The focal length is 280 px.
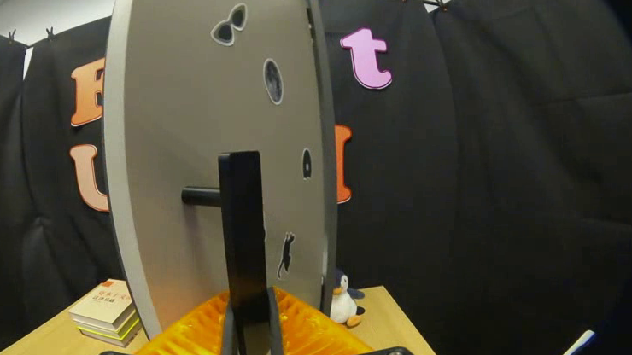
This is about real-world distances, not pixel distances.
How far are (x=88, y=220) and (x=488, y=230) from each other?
1388 mm

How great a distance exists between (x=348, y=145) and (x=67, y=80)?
100.2 centimetres

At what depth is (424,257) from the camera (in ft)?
3.147

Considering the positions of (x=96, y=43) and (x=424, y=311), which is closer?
(x=96, y=43)

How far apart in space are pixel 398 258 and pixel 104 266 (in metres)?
1.029

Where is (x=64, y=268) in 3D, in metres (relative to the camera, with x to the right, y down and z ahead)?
(-0.901, 0.408, 0.668)

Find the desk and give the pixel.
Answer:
(395, 329)

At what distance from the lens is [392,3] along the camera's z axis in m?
0.849

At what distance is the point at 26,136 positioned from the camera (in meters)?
0.600

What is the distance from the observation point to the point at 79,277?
2.234ft

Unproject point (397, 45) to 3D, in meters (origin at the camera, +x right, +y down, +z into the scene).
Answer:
(0.316, -0.525, 0.867)

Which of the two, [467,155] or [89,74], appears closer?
[89,74]

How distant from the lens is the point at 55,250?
2.158ft

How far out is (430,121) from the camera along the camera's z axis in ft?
2.964

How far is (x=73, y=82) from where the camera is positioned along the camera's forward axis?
0.622 meters

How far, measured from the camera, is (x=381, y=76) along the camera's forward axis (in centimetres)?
86.9

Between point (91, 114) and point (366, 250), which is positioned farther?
point (366, 250)

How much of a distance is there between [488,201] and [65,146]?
4.851 feet
